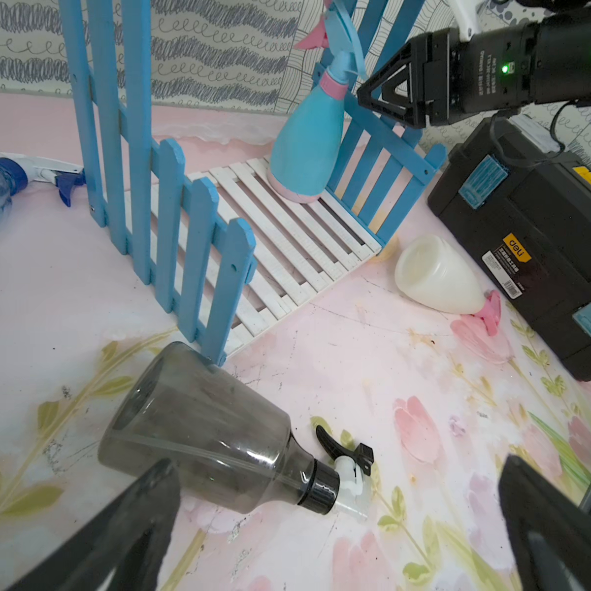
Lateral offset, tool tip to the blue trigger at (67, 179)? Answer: Maybe 27.3 cm to the left.
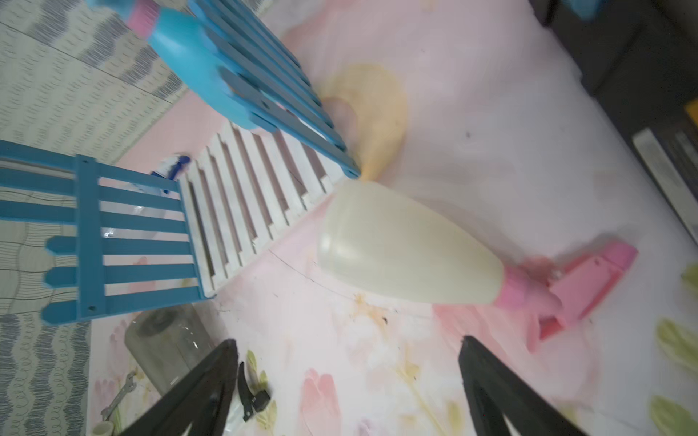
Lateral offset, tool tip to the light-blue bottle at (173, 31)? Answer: Maybe 15.9 cm to the left.
